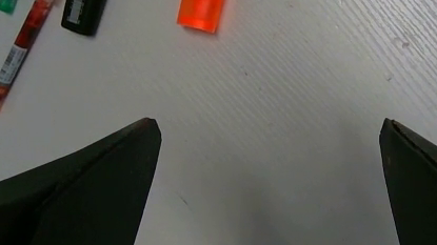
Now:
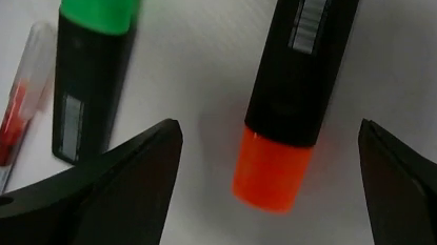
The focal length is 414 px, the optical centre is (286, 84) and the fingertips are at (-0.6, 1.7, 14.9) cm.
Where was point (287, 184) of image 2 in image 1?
[212, 8]
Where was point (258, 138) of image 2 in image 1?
out of view
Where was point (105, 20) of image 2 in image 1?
out of view
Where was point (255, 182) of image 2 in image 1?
[191, 10]
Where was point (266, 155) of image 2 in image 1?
out of view
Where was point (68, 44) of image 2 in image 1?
out of view
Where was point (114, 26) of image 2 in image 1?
out of view
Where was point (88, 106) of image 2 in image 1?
out of view
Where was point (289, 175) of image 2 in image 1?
[212, 0]
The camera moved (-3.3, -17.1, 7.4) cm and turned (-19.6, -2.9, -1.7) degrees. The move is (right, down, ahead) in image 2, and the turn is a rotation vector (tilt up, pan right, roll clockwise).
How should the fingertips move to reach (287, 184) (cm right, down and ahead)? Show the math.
In image 1: (212, 8)
Lens distortion: small
Without the rotation = (212, 8) rotated by (19.6, 2.9, 1.7) degrees = (230, -156)
Parallax in y = -156 - 184 = -340 px
Pixels from centre = -156 - 84 = -240 px
Depth = (focal length * move down - pixels from centre * move ahead) / parallax = (414 * (-17.1) - (-240) * 7.4) / (-340) = (-7079.4 - (-1776)) / (-340) = -5303.4 / (-340) = 15.6 cm
Right of the camera = (x - centre x) * depth / focal length = (287 - 286) * 15.6 / 414 = 0.0 cm
Down from the camera = (y - centre y) * depth / focal length = (184 - 84) * 15.6 / 414 = 3.8 cm
Offset = (right, down, depth) - fingertips = (0.0, 3.8, 15.6) - (-0.6, 1.7, 14.9) = (0.6, 2.1, 0.7) cm
Would closing now pinch that exact spot? no
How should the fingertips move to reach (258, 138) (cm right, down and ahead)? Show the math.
In image 1: out of view, so can't triangulate
Estimated depth: about 14.9 cm
Right of the camera = (x - centre x) * depth / focal length = (258 - 286) * 14.9 / 414 = -1.0 cm
Down from the camera = (y - centre y) * depth / focal length = (138 - 84) * 14.9 / 414 = 1.9 cm
Offset = (right, down, depth) - fingertips = (-1.0, 1.9, 14.9) - (-0.6, 1.7, 14.9) = (-0.4, 0.2, 0.0) cm
Would closing now pinch that exact spot? yes
